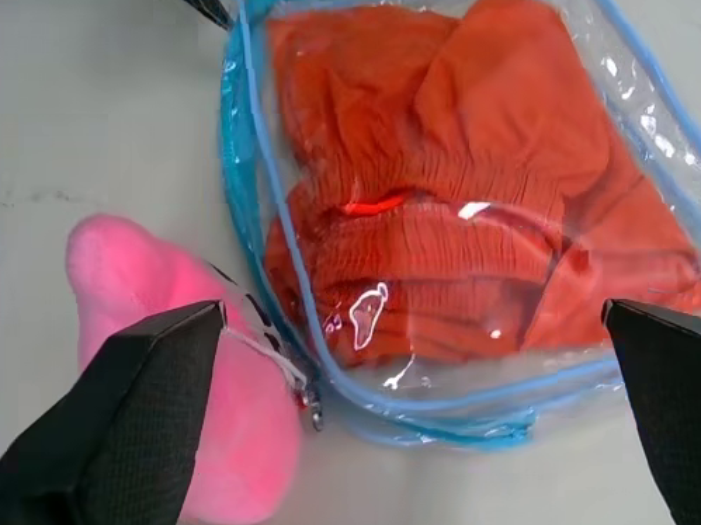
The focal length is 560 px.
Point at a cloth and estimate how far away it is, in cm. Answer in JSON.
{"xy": [472, 207], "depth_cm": 22.3}
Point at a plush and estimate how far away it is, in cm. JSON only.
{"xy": [257, 477], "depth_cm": 16.4}
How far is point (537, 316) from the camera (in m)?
0.212
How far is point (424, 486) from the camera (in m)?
0.200
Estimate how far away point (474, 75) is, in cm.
25.5
